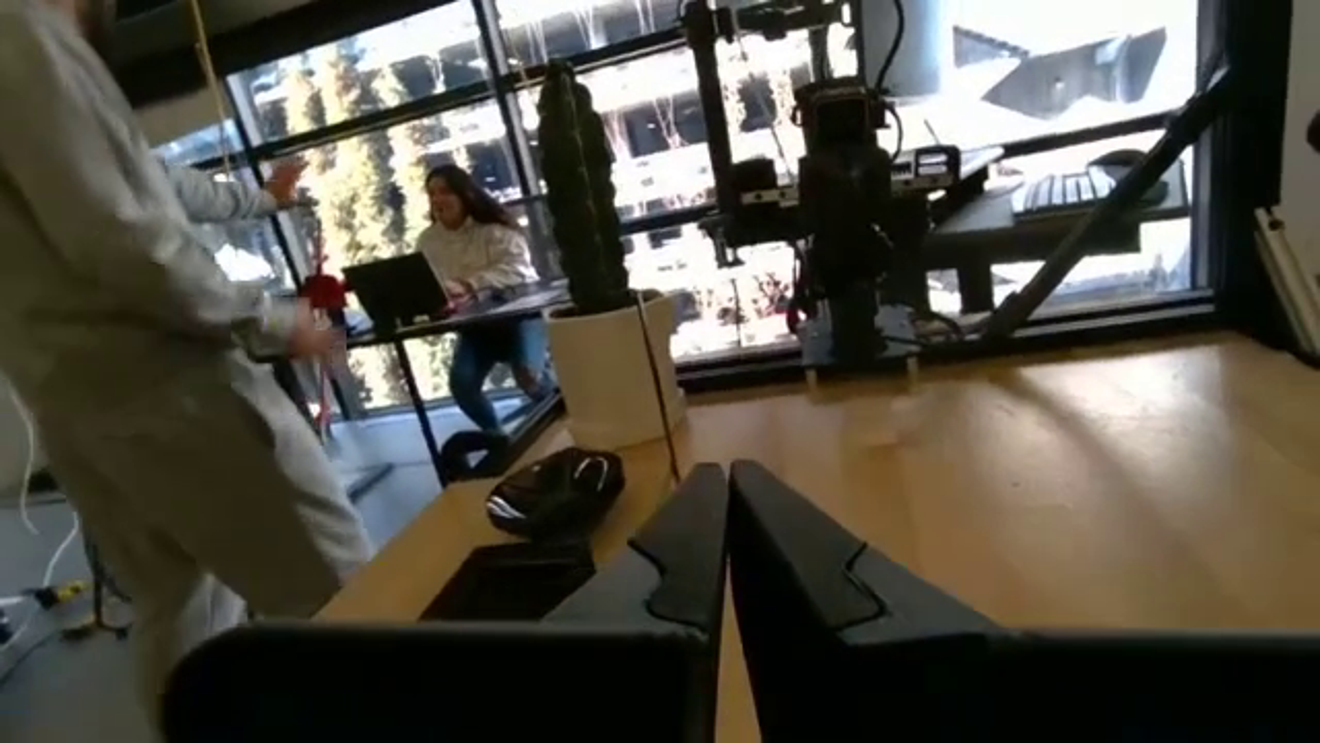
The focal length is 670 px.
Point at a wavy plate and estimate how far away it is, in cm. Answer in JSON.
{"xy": [551, 486], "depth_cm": 44.4}
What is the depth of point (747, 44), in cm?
128.1
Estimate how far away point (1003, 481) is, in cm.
46.9
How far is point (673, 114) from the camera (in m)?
2.989
